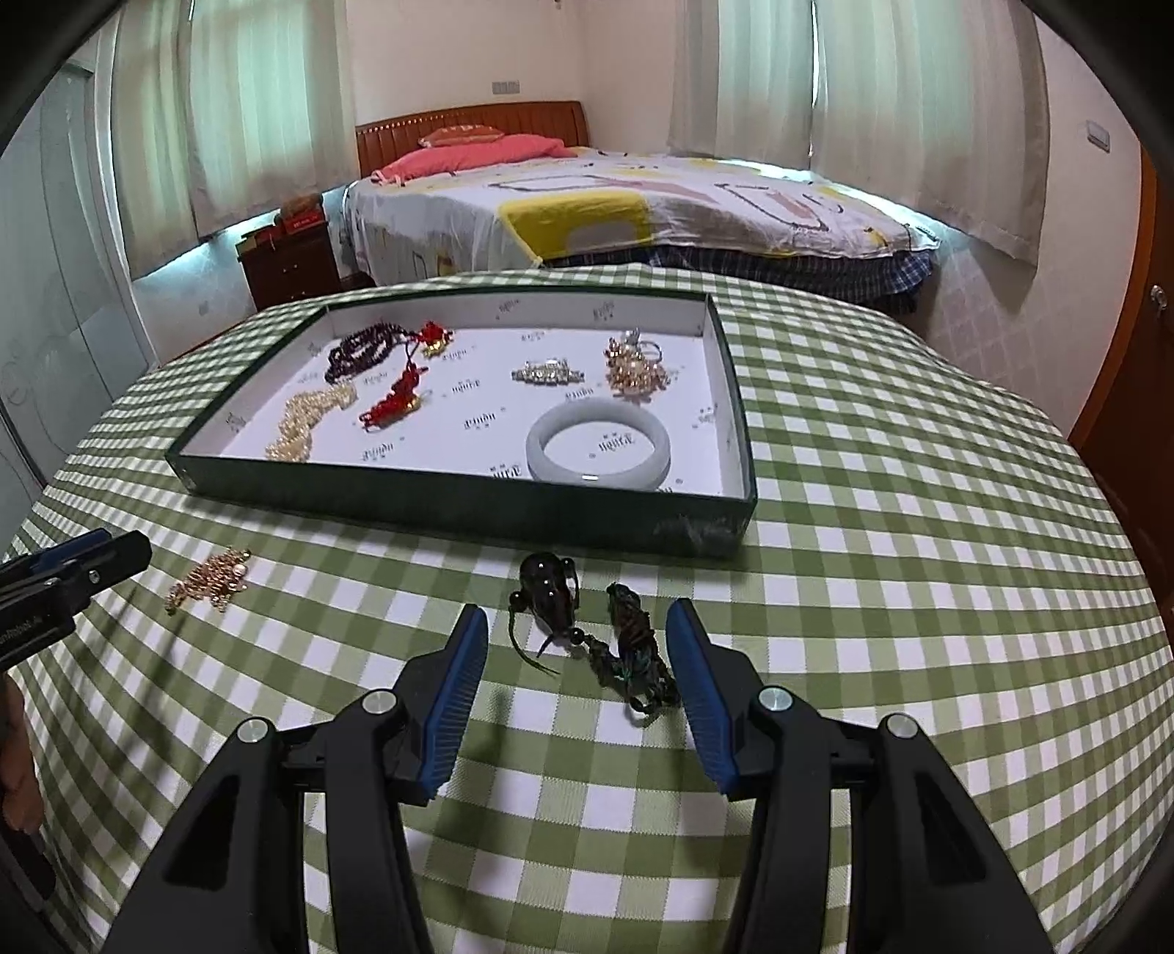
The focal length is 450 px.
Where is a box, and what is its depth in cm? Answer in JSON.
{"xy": [401, 485], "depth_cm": 17.0}
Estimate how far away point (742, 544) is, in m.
0.180
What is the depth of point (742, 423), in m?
0.180
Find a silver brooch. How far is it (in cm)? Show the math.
Pixel: (540, 372)
Endpoints: (513, 372), (580, 372)
Apparent span = 580 - 513 = 67 px
Actual span ≈ 4.2 cm
Distance = focal length · actual span / apparent span = 450 · 4.2 / 67 = 28.2 cm
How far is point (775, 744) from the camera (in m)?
0.066
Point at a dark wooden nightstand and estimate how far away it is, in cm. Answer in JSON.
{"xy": [295, 266], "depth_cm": 158.5}
